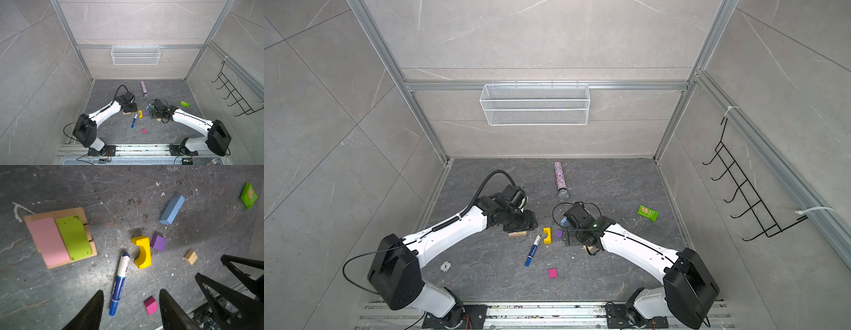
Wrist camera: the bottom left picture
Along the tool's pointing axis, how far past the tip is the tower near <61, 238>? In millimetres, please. 60
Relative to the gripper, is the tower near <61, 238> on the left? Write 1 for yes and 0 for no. 1
